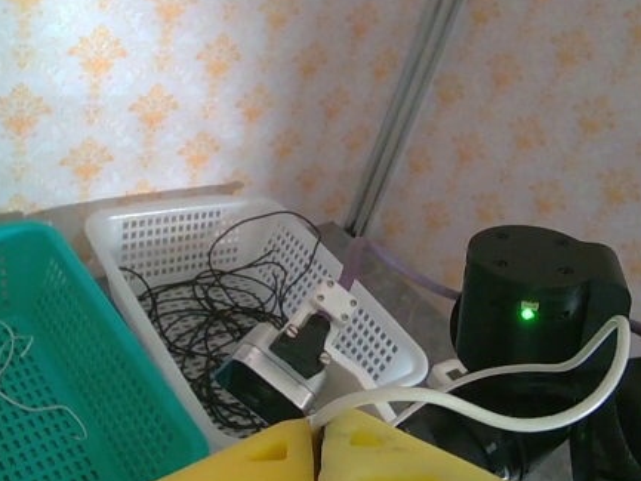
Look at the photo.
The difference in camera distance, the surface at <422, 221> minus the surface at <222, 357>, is 295 mm.
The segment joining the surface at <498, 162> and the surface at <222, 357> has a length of 476 mm.
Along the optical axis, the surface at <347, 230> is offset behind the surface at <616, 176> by 320 mm.
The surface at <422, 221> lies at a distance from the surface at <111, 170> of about 501 mm.
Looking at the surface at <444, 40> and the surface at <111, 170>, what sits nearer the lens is the surface at <111, 170>.
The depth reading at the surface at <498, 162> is 838 mm.
